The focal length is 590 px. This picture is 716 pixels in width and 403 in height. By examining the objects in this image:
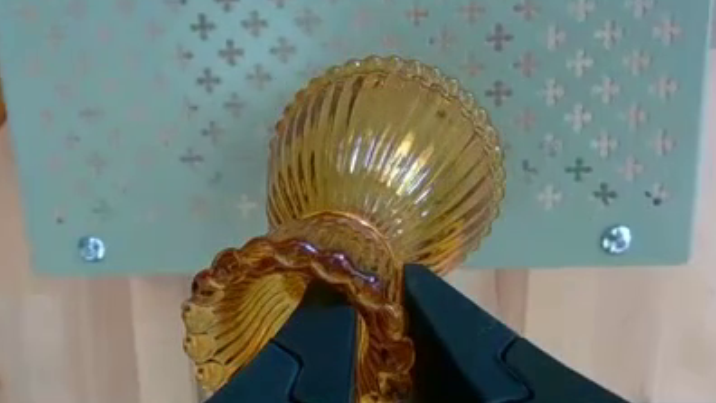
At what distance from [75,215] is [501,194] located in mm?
137

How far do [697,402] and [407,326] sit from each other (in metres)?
0.329

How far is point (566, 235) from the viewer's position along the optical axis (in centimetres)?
18.7

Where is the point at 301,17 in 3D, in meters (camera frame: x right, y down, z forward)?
(-0.017, -0.055, 0.175)

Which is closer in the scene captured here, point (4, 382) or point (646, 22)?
point (646, 22)

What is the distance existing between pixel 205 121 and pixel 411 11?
71mm

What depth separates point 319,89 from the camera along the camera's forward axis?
0.502 feet

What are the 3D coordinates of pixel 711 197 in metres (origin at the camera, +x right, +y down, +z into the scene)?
(0.187, -0.002, 0.318)

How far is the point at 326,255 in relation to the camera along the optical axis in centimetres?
10.7

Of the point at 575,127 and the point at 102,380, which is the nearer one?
the point at 575,127

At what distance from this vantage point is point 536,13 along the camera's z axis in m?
0.172

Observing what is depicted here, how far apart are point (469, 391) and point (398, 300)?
0.112 ft

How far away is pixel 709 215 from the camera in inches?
12.63

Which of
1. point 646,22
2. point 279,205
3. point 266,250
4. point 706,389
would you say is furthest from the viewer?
point 706,389

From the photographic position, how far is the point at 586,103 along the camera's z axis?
0.581 ft

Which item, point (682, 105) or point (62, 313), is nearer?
point (682, 105)

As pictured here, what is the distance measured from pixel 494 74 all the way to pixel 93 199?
5.27 inches

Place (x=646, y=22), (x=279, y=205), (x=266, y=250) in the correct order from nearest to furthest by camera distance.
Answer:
(x=266, y=250)
(x=279, y=205)
(x=646, y=22)

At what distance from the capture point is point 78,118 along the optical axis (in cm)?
18.5

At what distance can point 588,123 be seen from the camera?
178 millimetres

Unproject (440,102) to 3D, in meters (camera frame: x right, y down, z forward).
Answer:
(0.021, -0.026, 0.156)

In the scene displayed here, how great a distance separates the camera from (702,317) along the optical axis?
1.093ft
